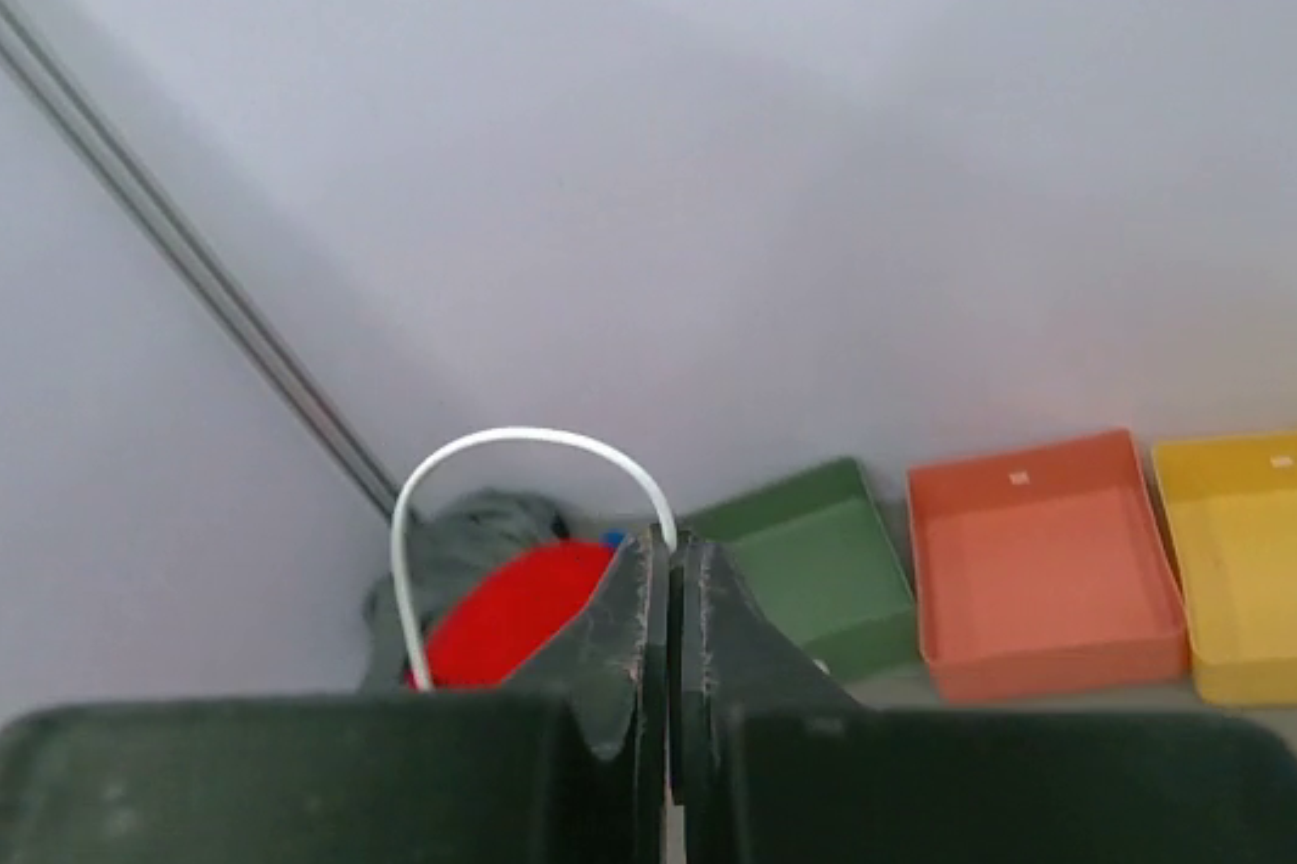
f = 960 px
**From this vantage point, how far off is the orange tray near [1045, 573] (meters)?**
Depth: 0.775 meters.

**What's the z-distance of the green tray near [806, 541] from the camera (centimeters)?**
It's about 89.0 centimeters away.

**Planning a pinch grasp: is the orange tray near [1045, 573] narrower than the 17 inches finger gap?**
yes

